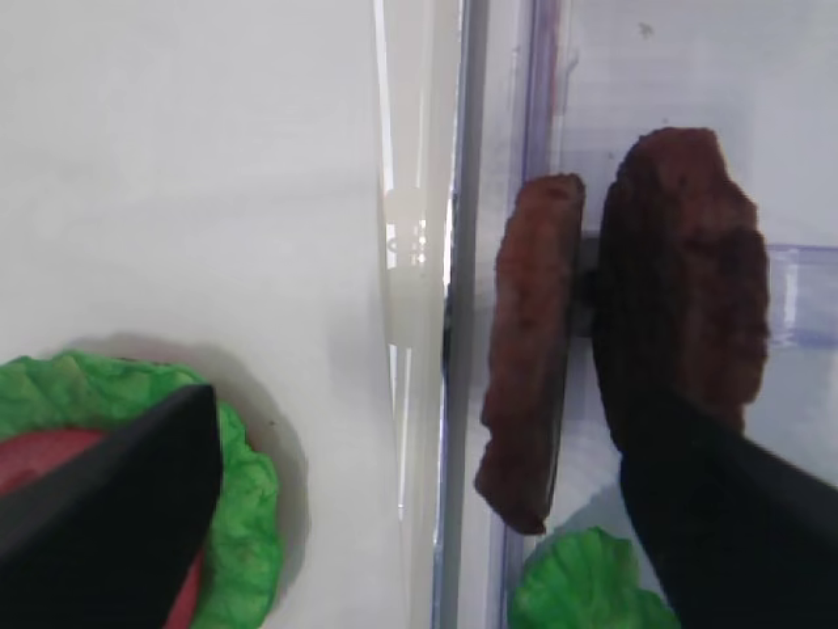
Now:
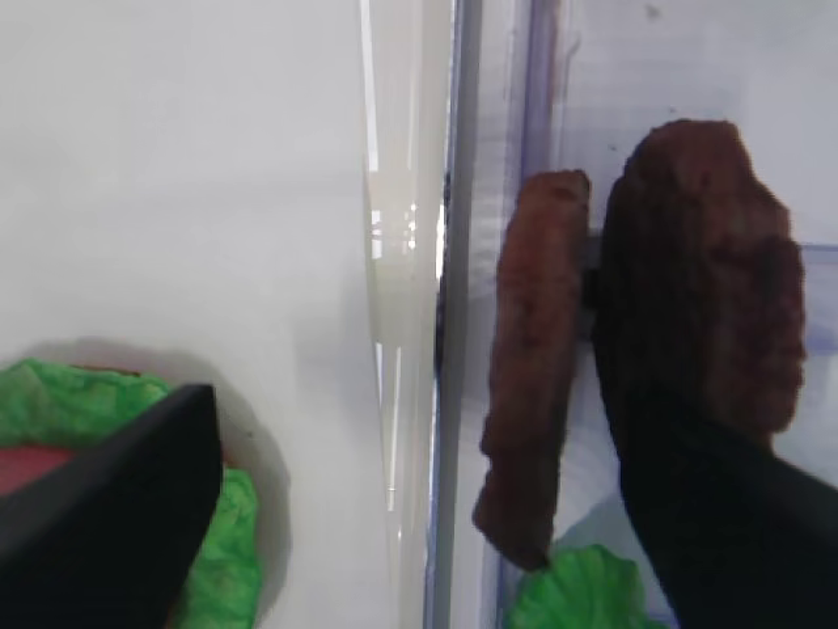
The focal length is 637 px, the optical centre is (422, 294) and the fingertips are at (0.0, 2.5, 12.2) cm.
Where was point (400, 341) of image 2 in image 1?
[411, 342]
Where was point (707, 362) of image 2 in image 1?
[683, 341]
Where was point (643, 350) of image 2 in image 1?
[633, 338]
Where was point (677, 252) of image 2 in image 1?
[659, 245]
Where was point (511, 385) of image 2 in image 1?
[508, 362]
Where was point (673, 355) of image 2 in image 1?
[657, 339]
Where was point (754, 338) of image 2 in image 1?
[723, 318]
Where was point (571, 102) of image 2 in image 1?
[570, 115]
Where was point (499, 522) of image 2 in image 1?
[498, 486]
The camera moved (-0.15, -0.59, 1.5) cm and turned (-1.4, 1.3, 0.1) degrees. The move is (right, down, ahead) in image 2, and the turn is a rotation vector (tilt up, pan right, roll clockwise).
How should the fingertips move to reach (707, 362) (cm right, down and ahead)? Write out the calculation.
In image 1: (683, 341)
Lens distortion: small
With the camera's turn undone = (683, 341) rotated by (1.4, -1.3, -0.1) degrees = (666, 325)
Disparity in x = 666 - 707 = -41 px
Pixels from centre = 666 - 422 = 244 px
Depth = (focal length × move right - pixels from centre × move ahead) / disparity = (637 × (-0.15) - 244 × 1.5) / (-41) = (-95.55 - 366) / (-41) = -461.55 / (-41) = 11.3 cm
Right of the camera = (x - centre x) × depth / focal length = (707 - 422) × 11.3 / 637 = 5.1 cm
Down from the camera = (y - centre y) × depth / focal length = (362 - 294) × 11.3 / 637 = 1.2 cm
Offset = (right, down, depth) - fingertips = (5.1, 1.2, 11.3) - (0.0, 2.5, 12.2) = (5.1, -1.3, -0.9) cm
Is that point where the fingertips would close? no
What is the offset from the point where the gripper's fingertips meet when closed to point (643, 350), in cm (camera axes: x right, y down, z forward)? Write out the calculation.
In image 1: (633, 338)
Lens distortion: small
With the camera's turn undone = (633, 338) rotated by (1.4, -1.3, -0.1) degrees = (617, 322)
Disparity in y = 322 - 350 = -28 px
Pixels from centre = 322 - 294 = 28 px
Depth = (focal length × move down - pixels from centre × move ahead) / disparity = (637 × (-0.59) - 28 × 1.5) / (-28) = (-375.83 - 42) / (-28) = -417.83 / (-28) = 14.9 cm
Right of the camera = (x - centre x) × depth / focal length = (643 - 422) × 14.9 / 637 = 5.2 cm
Down from the camera = (y - centre y) × depth / focal length = (350 - 294) × 14.9 / 637 = 1.3 cm
Offset = (right, down, depth) - fingertips = (5.2, 1.3, 14.9) - (0.0, 2.5, 12.2) = (5.2, -1.2, 2.7) cm
Is that point where the fingertips would close? no
